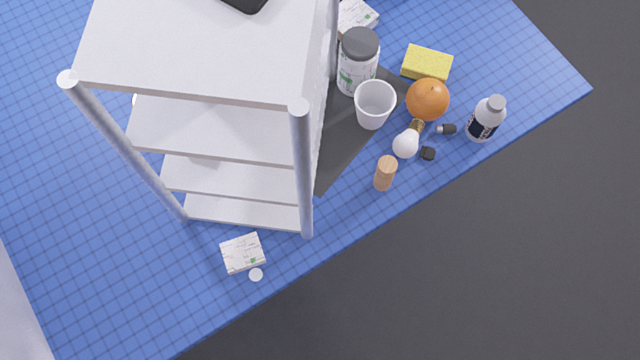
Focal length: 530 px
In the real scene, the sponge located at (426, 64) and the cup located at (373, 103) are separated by 123 mm, point to point.
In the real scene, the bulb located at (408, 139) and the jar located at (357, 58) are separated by 168 mm, point to point.
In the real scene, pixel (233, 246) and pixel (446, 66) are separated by 517 mm, point to point.
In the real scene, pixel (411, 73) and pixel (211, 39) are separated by 573 mm, point to point.
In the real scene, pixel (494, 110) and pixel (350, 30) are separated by 278 mm, point to point.
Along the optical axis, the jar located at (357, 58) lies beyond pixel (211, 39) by 380 mm.
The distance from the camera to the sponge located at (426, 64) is 1006 mm.
